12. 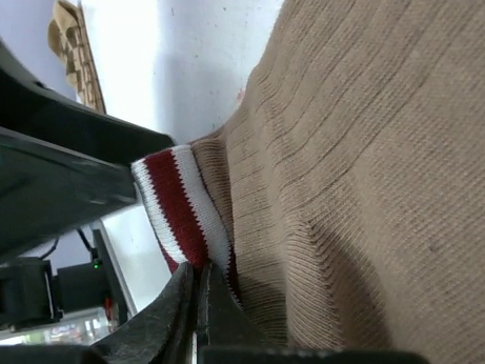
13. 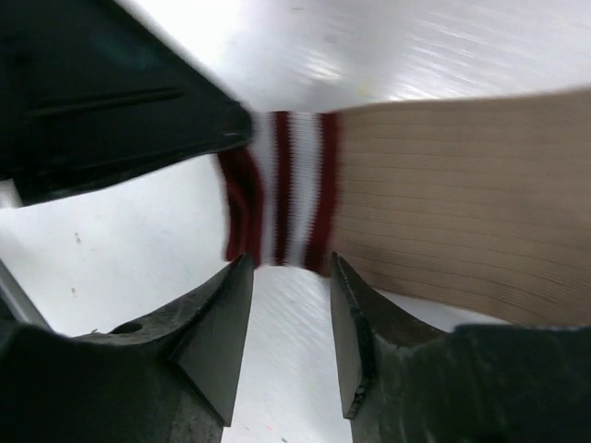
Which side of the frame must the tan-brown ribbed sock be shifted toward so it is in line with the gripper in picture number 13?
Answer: Left
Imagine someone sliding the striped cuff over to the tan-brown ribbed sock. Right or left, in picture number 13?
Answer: Right
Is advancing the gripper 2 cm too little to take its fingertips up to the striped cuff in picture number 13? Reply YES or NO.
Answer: YES
